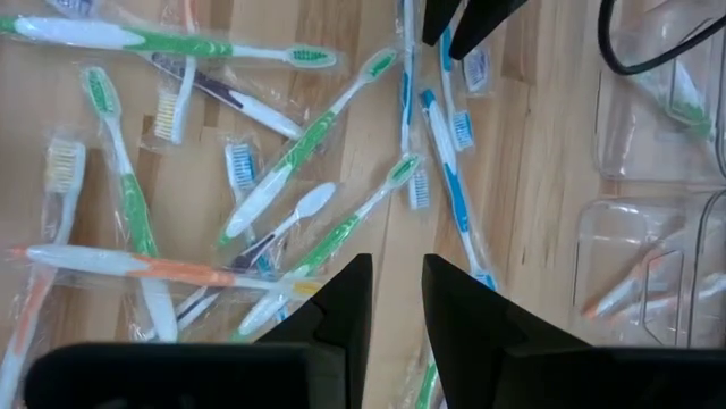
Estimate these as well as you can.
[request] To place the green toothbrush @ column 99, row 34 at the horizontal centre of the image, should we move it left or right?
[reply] right
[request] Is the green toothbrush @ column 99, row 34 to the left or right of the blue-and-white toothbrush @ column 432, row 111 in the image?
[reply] left
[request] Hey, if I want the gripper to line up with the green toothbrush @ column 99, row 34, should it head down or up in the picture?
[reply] up
